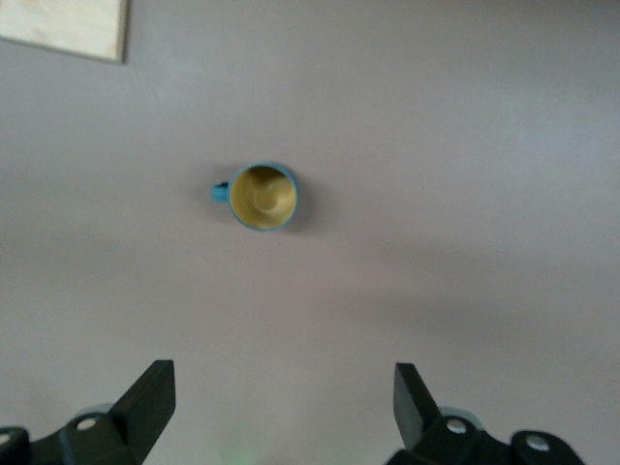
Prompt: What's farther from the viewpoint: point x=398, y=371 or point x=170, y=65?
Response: point x=170, y=65

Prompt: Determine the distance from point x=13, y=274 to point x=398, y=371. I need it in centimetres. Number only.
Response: 65.1

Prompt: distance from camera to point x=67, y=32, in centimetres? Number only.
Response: 48.2

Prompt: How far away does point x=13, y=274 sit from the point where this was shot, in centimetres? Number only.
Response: 56.7

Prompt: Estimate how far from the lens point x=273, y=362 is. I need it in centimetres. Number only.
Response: 59.9

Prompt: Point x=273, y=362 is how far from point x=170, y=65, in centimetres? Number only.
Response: 46.1

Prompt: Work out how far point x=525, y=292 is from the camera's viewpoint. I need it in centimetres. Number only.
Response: 56.8

